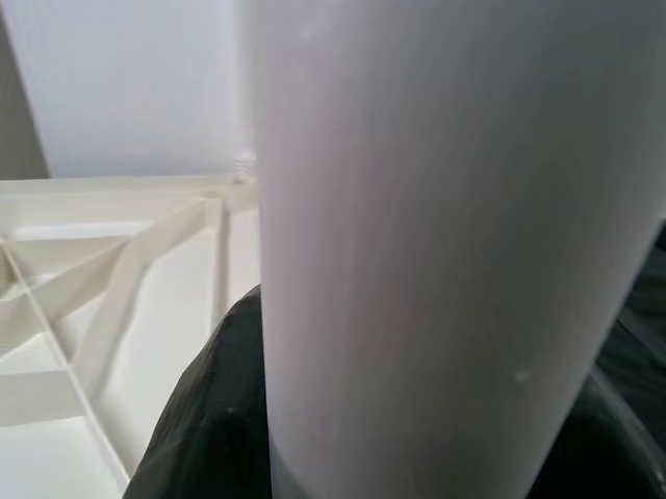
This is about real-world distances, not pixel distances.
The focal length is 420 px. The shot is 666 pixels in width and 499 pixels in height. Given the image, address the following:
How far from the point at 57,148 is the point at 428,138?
1.686 feet

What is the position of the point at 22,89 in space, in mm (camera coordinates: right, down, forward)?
(-313, -156, 431)

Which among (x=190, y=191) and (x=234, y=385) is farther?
(x=190, y=191)

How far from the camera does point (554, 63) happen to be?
0.041 m

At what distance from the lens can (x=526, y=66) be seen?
0.134ft

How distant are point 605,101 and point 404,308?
0.031 m

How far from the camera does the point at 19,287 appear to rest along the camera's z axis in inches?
11.16

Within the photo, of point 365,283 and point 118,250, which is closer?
point 365,283

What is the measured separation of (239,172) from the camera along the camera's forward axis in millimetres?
444

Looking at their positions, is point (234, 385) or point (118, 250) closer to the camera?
point (234, 385)

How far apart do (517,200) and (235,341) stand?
0.045 m

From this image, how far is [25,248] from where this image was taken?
330 millimetres

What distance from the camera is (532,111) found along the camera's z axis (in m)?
0.042

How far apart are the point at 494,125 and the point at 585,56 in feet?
0.035

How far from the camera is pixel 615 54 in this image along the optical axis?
0.042 meters

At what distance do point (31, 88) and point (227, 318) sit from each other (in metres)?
0.489

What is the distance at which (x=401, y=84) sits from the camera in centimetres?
4.3

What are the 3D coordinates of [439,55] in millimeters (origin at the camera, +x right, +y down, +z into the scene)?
(11, -18, 41)

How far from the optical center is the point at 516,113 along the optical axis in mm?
42

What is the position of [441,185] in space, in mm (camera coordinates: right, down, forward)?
(12, -6, 45)

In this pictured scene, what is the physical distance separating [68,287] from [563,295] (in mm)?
314
